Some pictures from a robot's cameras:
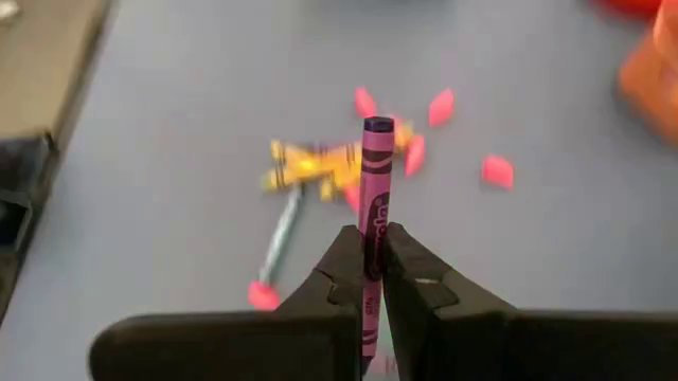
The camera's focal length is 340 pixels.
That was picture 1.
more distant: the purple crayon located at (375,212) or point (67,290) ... point (67,290)
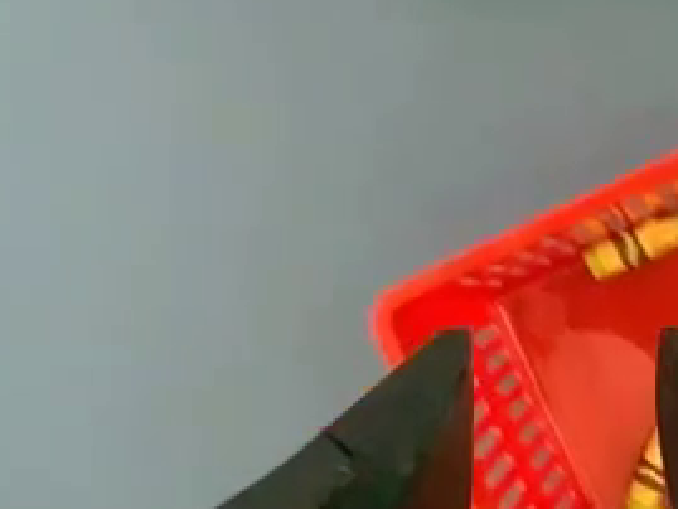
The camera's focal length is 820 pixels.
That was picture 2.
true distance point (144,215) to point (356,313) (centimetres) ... 7
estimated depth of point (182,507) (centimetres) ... 27
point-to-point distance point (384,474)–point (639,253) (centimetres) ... 15
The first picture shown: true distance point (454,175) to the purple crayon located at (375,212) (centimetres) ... 20
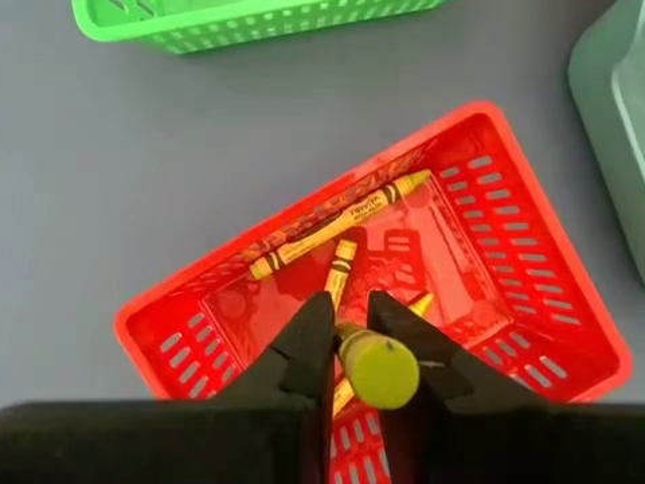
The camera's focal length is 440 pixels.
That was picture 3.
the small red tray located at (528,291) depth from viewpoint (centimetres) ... 18
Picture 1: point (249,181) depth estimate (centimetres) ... 29
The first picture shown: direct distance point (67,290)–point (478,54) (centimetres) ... 41
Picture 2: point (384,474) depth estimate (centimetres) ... 7
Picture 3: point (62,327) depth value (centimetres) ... 21
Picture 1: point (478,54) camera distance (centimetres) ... 32
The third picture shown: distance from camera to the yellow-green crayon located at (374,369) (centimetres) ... 6
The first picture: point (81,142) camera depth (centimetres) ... 32
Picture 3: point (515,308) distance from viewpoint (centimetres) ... 20
